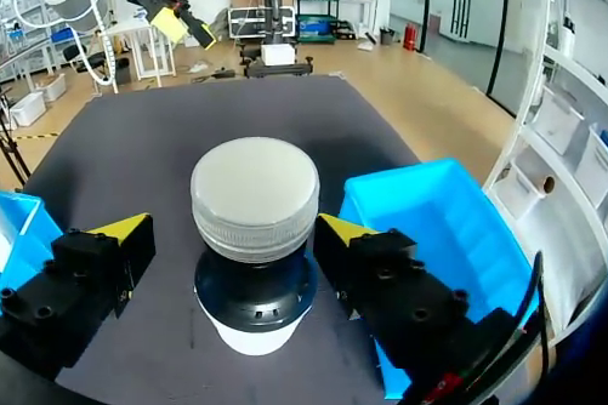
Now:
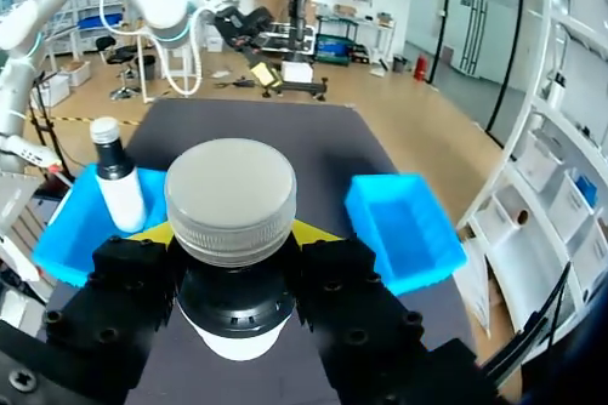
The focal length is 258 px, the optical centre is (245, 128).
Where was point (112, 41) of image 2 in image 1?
[78, 49]
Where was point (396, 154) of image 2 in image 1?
[397, 130]
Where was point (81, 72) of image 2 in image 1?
[57, 85]
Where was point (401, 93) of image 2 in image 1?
[392, 66]
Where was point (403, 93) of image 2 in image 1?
[395, 66]
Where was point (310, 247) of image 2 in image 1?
on the gripper
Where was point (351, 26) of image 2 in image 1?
[332, 2]
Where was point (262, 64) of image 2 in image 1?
[167, 10]
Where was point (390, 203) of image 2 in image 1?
[411, 208]
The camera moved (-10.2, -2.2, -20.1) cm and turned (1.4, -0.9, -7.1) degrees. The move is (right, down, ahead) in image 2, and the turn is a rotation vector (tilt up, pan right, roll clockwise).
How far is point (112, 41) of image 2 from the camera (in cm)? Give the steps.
Same point in image 1: (78, 49)
Lens distortion: too large to triangulate
Estimated depth ≈ 243.1 cm
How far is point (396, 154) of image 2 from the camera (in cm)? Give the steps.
Same point in image 1: (397, 130)
Lens distortion: too large to triangulate
Estimated depth ≈ 191.8 cm
